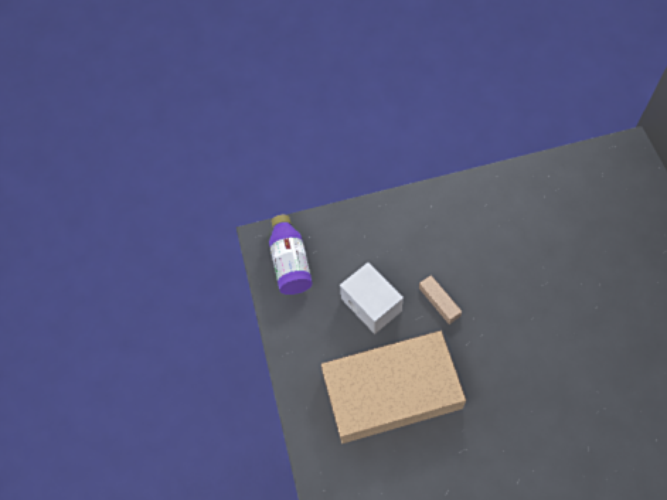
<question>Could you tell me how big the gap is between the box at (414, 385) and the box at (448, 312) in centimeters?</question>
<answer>3.2 cm</answer>
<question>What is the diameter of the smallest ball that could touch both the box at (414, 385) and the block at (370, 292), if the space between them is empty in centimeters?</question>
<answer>3.8 cm</answer>
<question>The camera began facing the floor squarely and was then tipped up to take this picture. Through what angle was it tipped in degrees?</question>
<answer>27 degrees</answer>
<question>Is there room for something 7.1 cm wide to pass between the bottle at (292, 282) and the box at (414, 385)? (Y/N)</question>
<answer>Y</answer>
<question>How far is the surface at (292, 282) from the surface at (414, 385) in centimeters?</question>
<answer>24.3 cm</answer>
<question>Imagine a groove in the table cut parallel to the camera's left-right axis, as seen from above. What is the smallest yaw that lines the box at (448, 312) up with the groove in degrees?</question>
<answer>55 degrees</answer>
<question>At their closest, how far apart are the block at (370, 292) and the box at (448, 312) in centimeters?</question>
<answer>4.5 cm</answer>
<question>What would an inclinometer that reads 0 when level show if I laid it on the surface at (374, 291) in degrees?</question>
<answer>0 degrees</answer>
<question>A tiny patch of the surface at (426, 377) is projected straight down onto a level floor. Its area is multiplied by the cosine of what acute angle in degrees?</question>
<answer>0 degrees</answer>
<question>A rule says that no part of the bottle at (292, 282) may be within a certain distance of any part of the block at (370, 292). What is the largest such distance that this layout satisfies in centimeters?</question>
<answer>4.7 cm</answer>
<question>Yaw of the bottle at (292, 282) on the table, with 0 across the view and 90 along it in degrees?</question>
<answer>77 degrees</answer>
